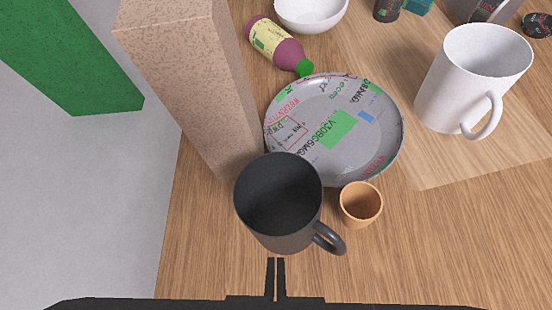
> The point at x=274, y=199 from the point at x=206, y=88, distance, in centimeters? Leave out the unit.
19.2
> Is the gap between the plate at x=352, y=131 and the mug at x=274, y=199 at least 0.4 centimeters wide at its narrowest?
yes
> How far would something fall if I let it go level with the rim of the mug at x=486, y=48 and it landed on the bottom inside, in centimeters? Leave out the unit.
10.6
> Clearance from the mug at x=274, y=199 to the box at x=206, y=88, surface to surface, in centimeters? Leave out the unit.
2.5
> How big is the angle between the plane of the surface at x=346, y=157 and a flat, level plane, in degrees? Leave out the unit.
0
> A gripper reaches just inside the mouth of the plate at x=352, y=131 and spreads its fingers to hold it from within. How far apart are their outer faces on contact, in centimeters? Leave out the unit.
19.6
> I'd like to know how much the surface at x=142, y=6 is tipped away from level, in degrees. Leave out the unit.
0
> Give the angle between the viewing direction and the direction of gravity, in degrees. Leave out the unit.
29
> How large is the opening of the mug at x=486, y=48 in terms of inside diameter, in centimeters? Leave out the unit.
9.1
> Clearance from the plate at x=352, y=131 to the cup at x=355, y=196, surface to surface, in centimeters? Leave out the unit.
1.4
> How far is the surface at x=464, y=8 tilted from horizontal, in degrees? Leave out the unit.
90
